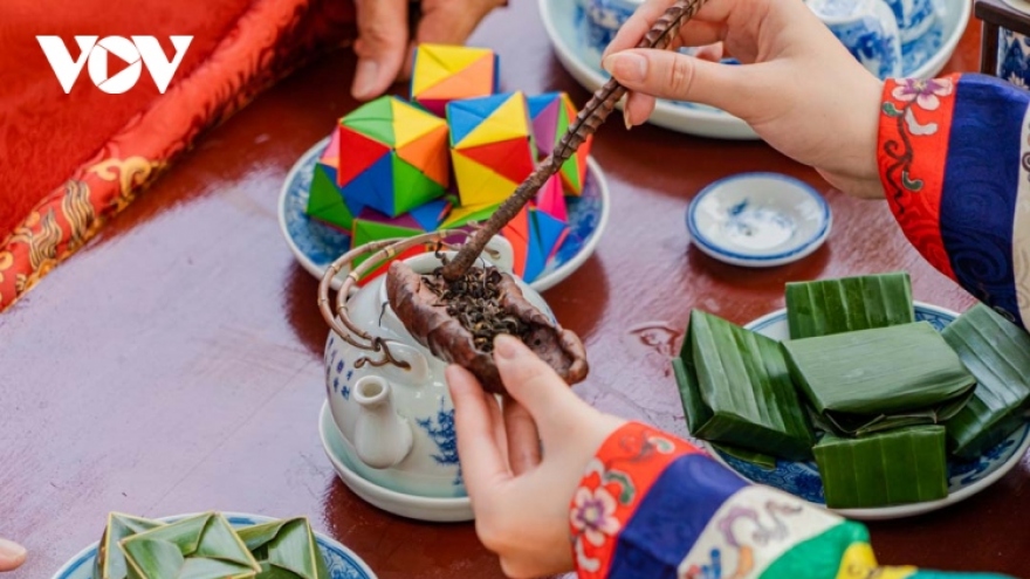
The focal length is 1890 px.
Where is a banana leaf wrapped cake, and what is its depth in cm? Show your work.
Pixel: (879, 378)
Edge pixels: (790, 373), (975, 383)
Size in pixels = √((975 - 790)² + (383 - 373)²) = 185 px
Actual size ≈ 8.9 cm
Distance from the camera = focal length × actual size / size in pixels = 1890 × 8.9 / 185 = 90.9 cm
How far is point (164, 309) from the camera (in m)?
1.052
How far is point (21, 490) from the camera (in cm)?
94.7
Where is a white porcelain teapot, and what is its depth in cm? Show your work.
Pixel: (393, 379)
Edge pixels: (384, 243), (403, 491)
Size in pixels = √((403 - 384)² + (491 - 243)²) = 249 px
Actual size ≈ 11.7 cm
Distance from the camera = focal length × actual size / size in pixels = 1890 × 11.7 / 249 = 88.8 cm
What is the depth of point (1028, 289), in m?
0.888
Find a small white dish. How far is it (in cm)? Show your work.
Pixel: (337, 242)
Edge pixels: (279, 221), (604, 228)
Size in pixels = √((604 - 279)² + (228 - 221)²) = 325 px
Actual size ≈ 18.6 cm
Distance from the camera = focal length × actual size / size in pixels = 1890 × 18.6 / 325 = 108.2 cm
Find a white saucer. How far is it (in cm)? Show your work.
Pixel: (384, 494)
Edge pixels: (318, 433), (471, 519)
Size in pixels = √((471 - 318)² + (519 - 433)²) = 176 px
Actual size ≈ 8.5 cm
Distance from the camera = focal length × actual size / size in pixels = 1890 × 8.5 / 176 = 91.3 cm
